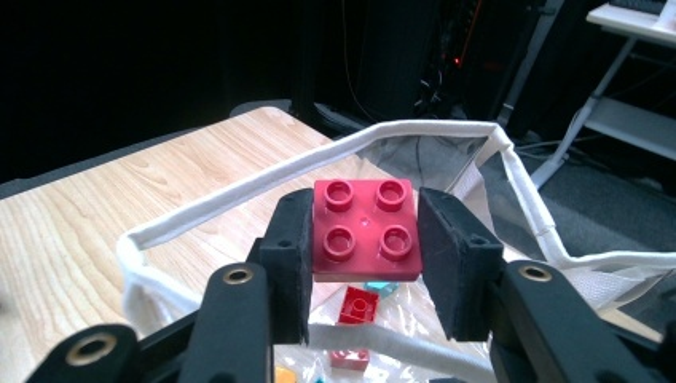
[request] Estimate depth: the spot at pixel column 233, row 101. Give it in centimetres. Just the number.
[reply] 154
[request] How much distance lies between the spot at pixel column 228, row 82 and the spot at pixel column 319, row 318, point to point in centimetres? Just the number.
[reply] 136
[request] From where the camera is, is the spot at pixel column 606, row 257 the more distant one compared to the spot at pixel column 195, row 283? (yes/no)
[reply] No
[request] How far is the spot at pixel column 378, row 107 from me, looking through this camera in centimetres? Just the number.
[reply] 168
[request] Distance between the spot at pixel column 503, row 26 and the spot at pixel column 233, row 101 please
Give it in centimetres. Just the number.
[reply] 136
